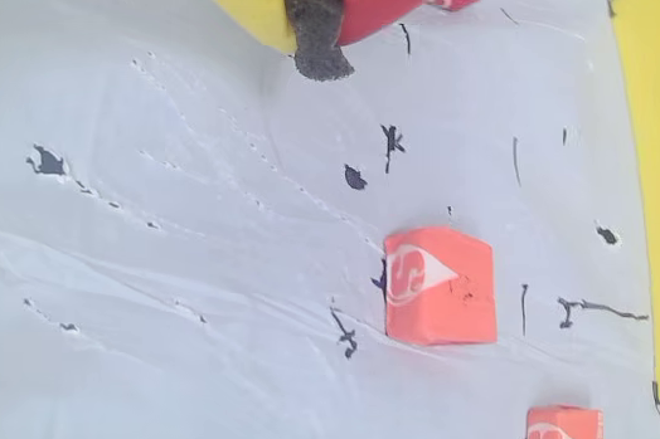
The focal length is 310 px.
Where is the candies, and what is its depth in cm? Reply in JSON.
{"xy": [438, 284], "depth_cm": 26.6}
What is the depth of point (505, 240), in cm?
35.4
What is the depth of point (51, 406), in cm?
19.5
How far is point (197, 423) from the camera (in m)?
0.221
